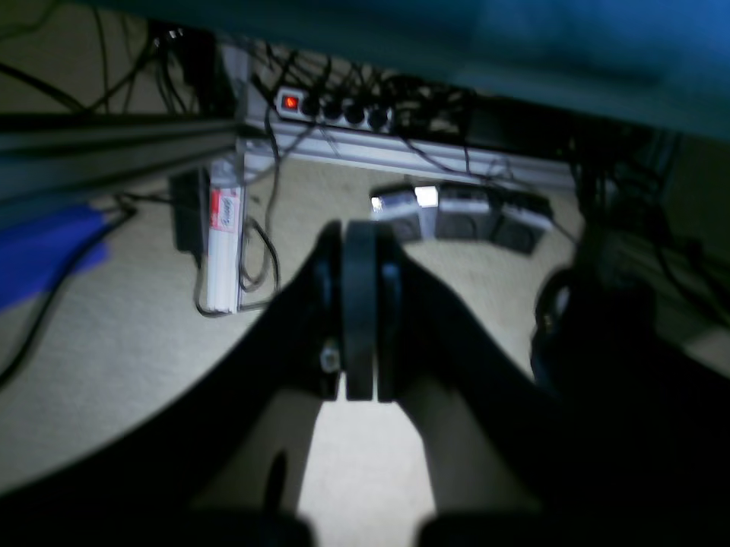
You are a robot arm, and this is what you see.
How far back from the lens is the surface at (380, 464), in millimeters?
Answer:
1136 millimeters
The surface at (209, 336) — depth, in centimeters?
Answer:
101.1 centimeters
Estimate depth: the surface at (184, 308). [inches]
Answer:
39.0 inches
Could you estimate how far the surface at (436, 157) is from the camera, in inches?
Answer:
28.5 inches
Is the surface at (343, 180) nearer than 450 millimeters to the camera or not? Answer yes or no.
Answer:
no
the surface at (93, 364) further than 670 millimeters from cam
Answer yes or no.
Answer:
yes
